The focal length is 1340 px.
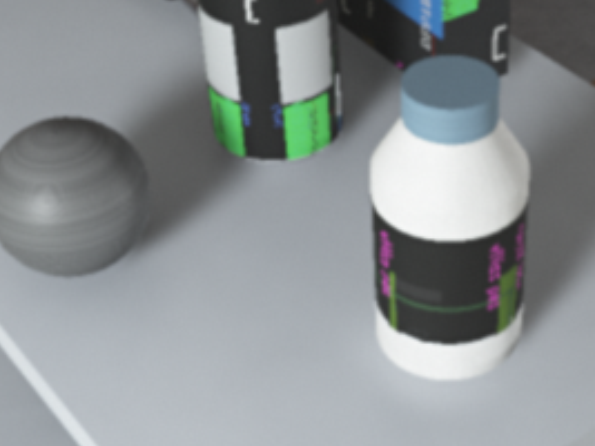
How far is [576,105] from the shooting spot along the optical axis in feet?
1.86

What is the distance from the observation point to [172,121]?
1.885ft

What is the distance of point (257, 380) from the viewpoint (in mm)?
453

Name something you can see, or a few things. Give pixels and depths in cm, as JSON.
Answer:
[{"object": "ball", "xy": [67, 197], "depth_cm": 46.3}]

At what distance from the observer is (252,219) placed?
1.705 ft

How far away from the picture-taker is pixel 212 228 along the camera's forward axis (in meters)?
0.52

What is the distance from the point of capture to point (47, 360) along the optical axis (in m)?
0.47
